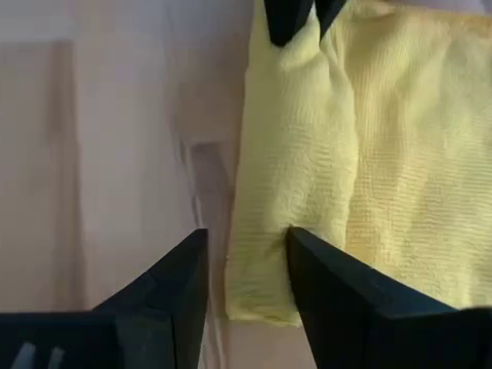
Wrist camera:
Question: Need depth of the yellow towel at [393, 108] from the camera.
Answer: 15 cm.

Question: How far do you have to raise or lower the gripper, in its own frame, to point straight at the yellow towel?
Answer: Up by 4 cm.

Question: left/right distance from the fingertips to the yellow towel
Answer: Right by 7 cm.

